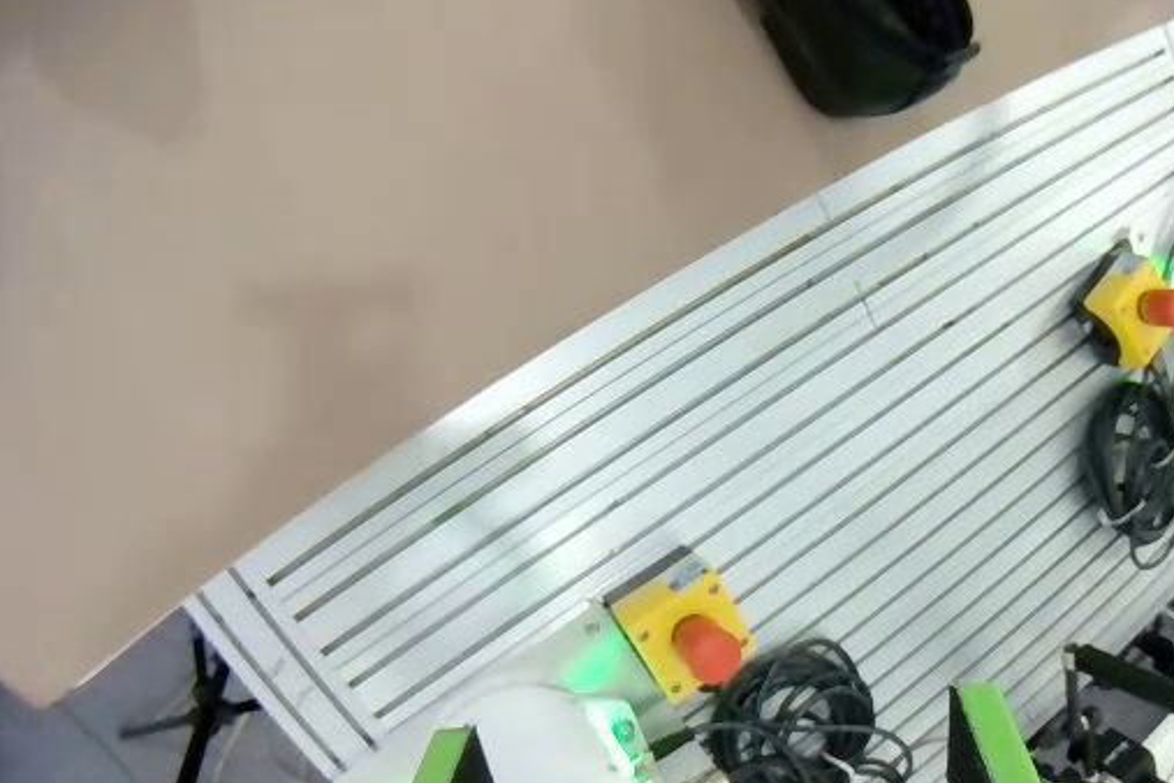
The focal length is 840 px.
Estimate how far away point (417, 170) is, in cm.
35.9
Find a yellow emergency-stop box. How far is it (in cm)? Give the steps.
Pixel: (674, 591)
Edge pixels: (640, 654), (729, 595)
Span in pixels = sqrt((729 - 640)^2 + (654 - 595)^2) = 107 px
Real span: about 7.2 cm
Depth = focal length * real span / span in pixels = 840 * 7.2 / 107 = 56.5 cm
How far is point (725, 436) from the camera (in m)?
0.609
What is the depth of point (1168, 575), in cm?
84.8
